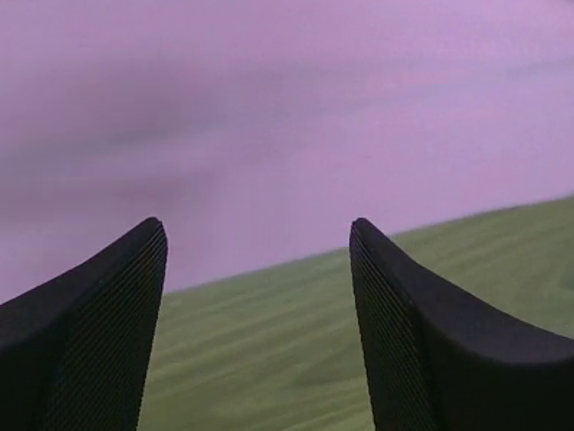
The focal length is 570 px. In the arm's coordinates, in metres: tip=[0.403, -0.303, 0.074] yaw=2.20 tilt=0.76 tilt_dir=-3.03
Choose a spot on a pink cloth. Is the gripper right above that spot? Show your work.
Pink cloth: pixel (255, 29)
Spot straight below the gripper: (192, 172)
Error right in the image ≈ 0.025 m
Error up in the image ≈ 0.048 m
Image right, in the arm's axes = (cos(yaw), sin(yaw)) = (cos(2.20), sin(2.20)) = (-0.589, 0.808)
Image up, in the arm's axes = (-sin(yaw), cos(yaw)) = (-0.808, -0.589)
Move = error right * image right + error up * image up = 0.025 * (-0.589, 0.808) + 0.048 * (-0.808, -0.589) = (-0.054, -0.008) m
Target = tip + move = (0.403, -0.303) + (-0.054, -0.008) = (0.349, -0.311) m
Length of the move = sqrt((-0.054)^2 + (-0.008)^2) = 0.055 m
Lined up (within 0.02 m)? 0.055 >= 0.02, so no
